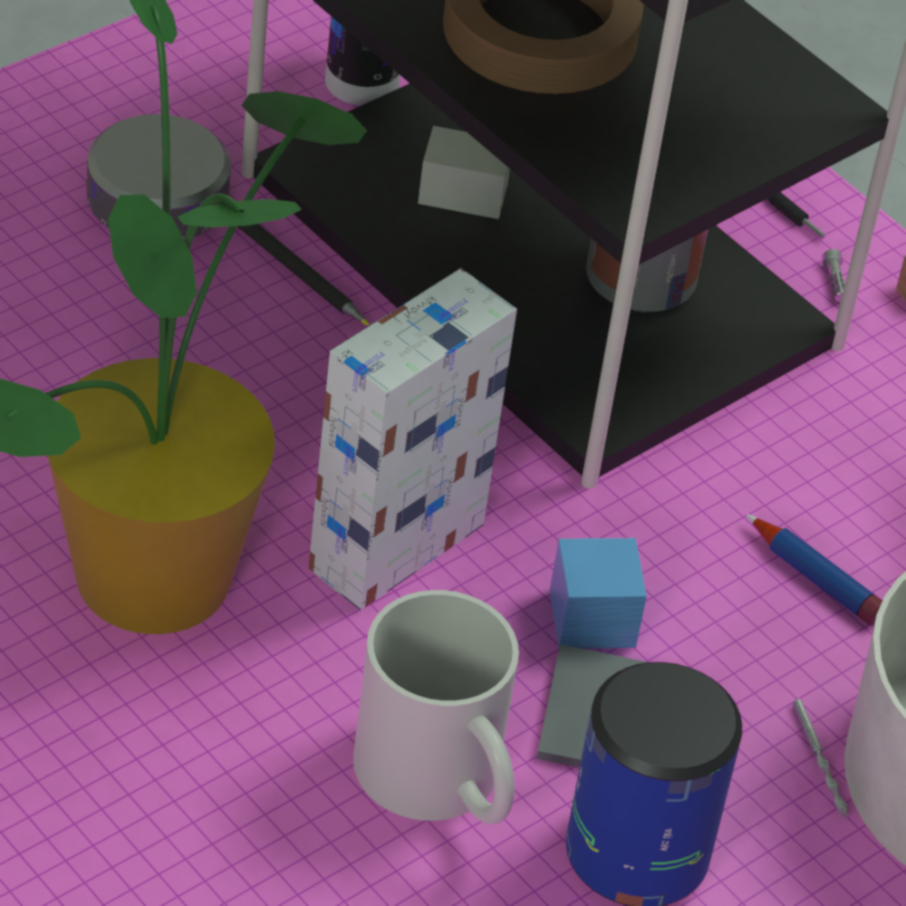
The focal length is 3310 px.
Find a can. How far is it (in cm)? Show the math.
Location: (652, 783)
Edge pixels: (580, 766), (725, 802)
Span in pixels = √((725 − 580)² + (802 − 766)²) = 149 px
Physical span ≈ 7.3 cm
Distance from the camera = focal length × physical span / span in pixels = 3310 × 7.3 / 149 = 162.2 cm
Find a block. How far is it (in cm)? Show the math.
Location: (462, 175)
Edge pixels: (423, 164), (507, 180)
Span in pixels = √((507 − 423)² + (180 − 164)²) = 86 px
Physical span ≈ 5.1 cm
Distance from the camera = focal length × physical span / span in pixels = 3310 × 5.1 / 86 = 196.3 cm
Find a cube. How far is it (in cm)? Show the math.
Location: (597, 592)
Edge pixels: (597, 538), (597, 648)
Span in pixels = 648 − 538 = 110 px
Physical span ≈ 5.9 cm
Distance from the camera = focal length × physical span / span in pixels = 3310 × 5.9 / 110 = 177.5 cm
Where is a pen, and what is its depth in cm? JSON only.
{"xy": [303, 271], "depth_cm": 194.4}
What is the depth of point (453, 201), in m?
1.982
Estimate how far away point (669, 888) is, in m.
1.643
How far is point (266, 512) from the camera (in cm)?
181.9
